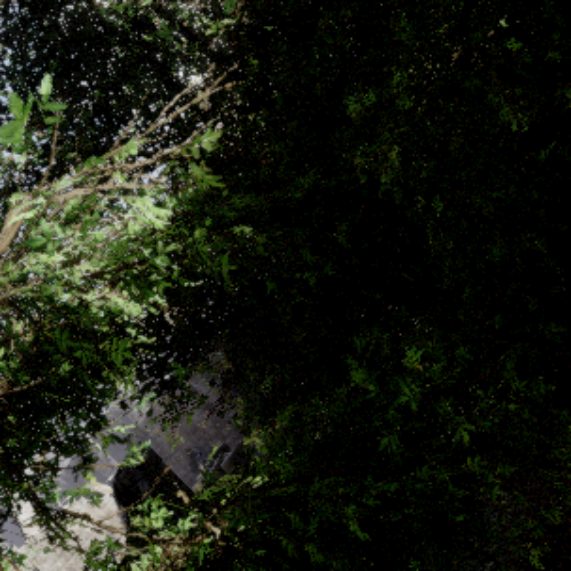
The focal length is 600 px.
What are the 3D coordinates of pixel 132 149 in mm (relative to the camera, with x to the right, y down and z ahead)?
(-444, -373, 1731)

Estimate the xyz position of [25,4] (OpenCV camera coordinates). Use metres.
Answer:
(-2.03, -2.11, 4.76)

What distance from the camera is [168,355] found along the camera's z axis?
6.13 metres

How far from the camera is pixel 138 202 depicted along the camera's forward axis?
1728mm

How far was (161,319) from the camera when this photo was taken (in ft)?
18.9

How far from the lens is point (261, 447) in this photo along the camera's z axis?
4812 mm

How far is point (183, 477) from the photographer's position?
30266mm

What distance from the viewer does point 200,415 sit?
28.3 meters

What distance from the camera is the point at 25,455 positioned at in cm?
207

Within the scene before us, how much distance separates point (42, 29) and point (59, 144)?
1.18 m

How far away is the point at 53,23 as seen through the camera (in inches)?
182

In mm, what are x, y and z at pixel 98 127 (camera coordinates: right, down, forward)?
(-1670, -1351, 5355)

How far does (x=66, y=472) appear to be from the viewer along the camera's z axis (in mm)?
40114
